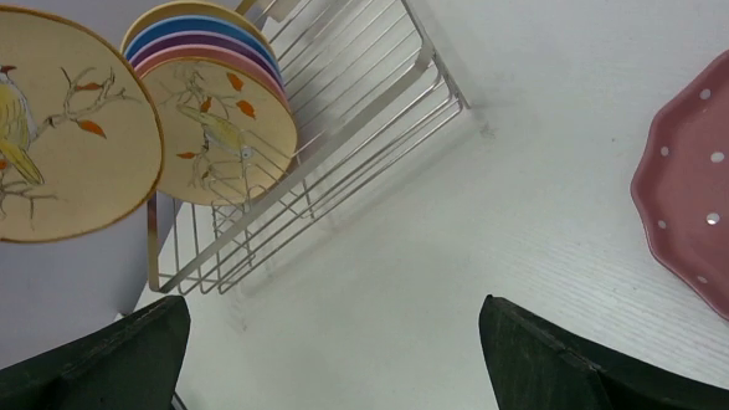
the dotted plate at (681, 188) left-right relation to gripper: right
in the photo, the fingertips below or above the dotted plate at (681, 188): below
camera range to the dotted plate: 0.314 m
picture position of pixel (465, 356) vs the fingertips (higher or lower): lower
